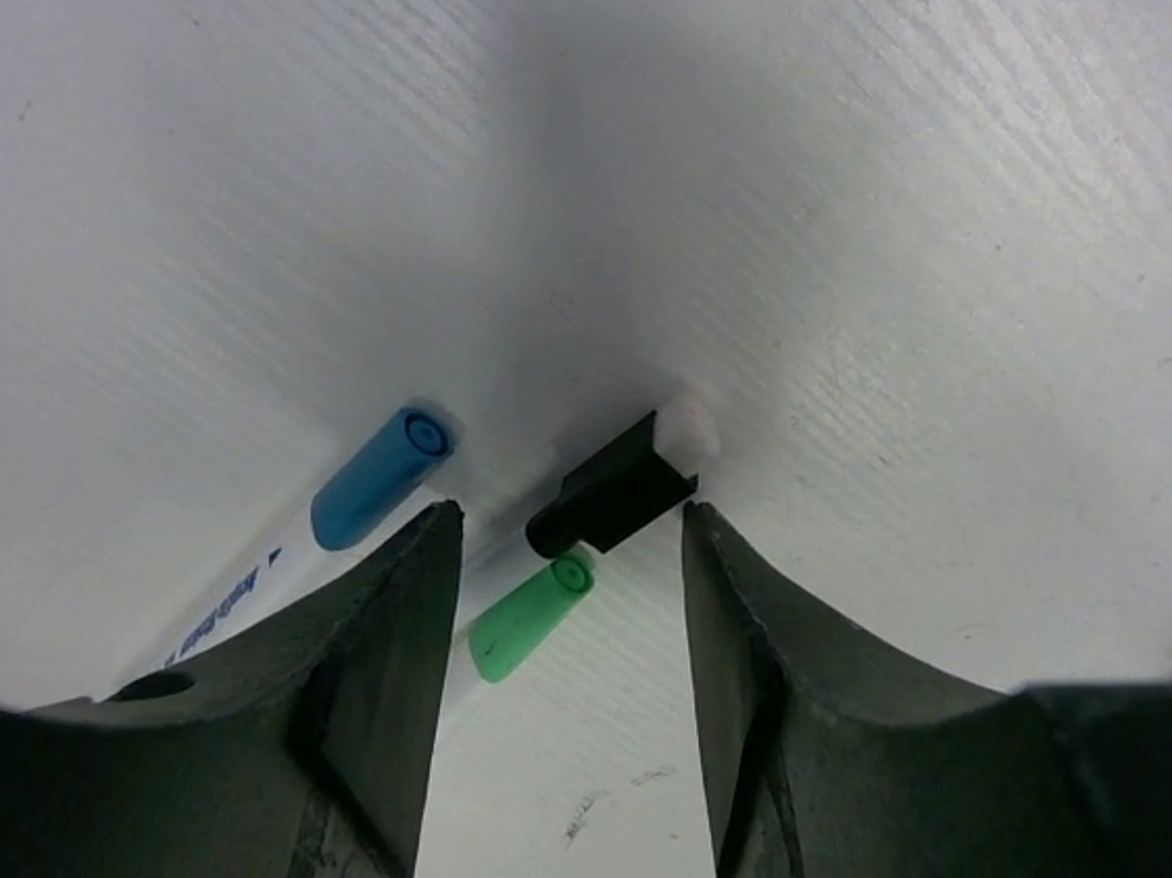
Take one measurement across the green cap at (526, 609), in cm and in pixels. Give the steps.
Real span ≈ 1.1 cm
Edges: (511, 594), (549, 632)
Apparent span = sqrt((549 - 511)^2 + (632 - 594)^2) = 54 px
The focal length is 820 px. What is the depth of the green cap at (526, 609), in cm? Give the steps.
Distance = focal length * real span / apparent span = 820 * 1.1 / 54 = 16.7 cm
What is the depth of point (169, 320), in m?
0.140
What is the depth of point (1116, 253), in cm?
12.2
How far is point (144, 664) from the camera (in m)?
0.187
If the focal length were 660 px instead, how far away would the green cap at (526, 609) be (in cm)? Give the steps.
Distance = focal length * real span / apparent span = 660 * 1.1 / 54 = 13.4 cm
